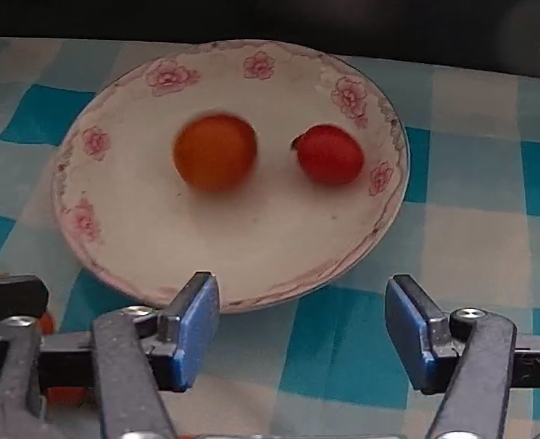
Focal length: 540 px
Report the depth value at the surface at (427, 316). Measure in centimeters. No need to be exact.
It's 11 centimeters away.
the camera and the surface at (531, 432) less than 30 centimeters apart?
yes
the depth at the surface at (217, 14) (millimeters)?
331 millimeters.
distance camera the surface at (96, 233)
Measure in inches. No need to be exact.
10 inches from the camera.
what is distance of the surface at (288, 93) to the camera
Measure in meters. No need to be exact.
It's roughly 0.31 meters from the lens.
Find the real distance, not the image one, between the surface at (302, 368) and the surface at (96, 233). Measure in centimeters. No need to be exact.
Just about 11 centimeters.
